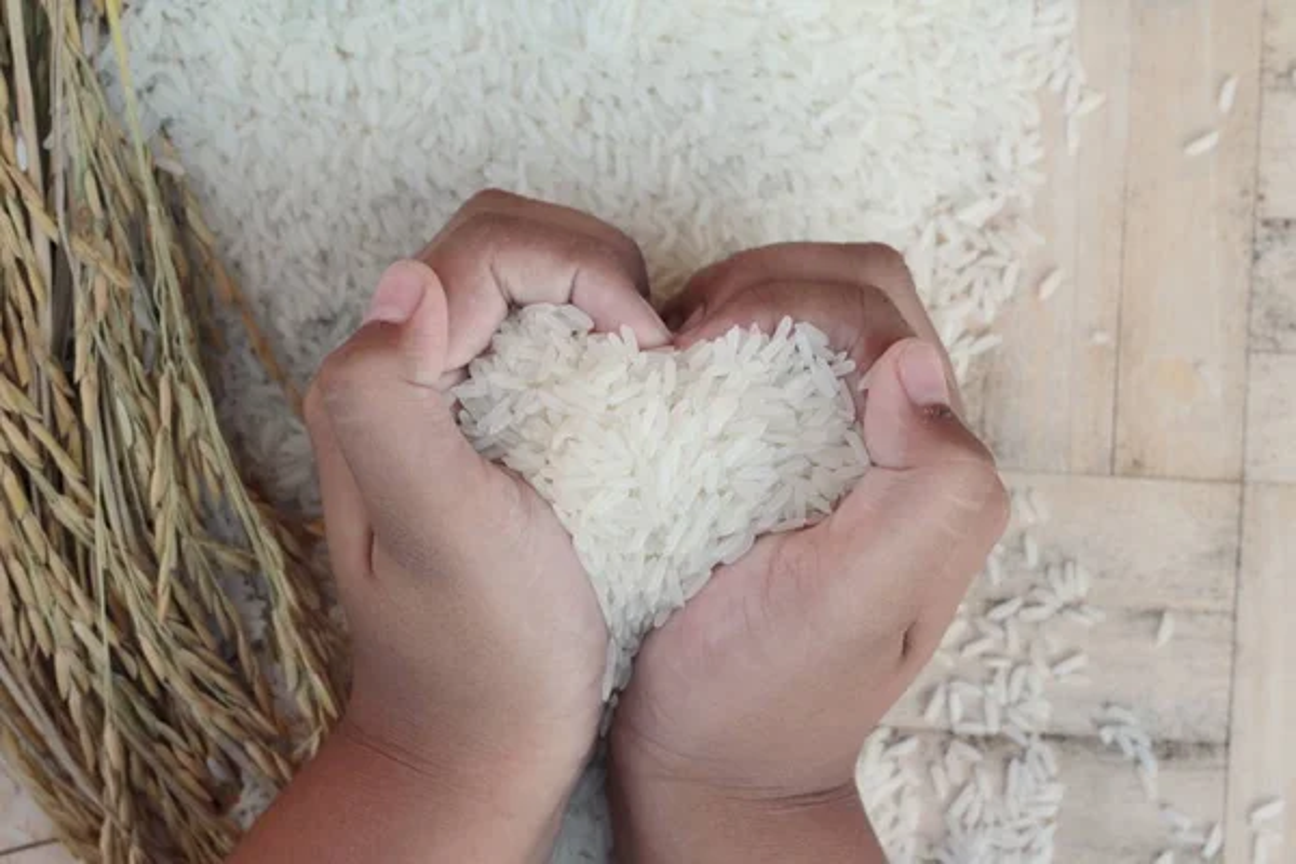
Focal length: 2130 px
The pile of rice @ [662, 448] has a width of 80 millimetres.
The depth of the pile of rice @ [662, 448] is 416 millimetres.
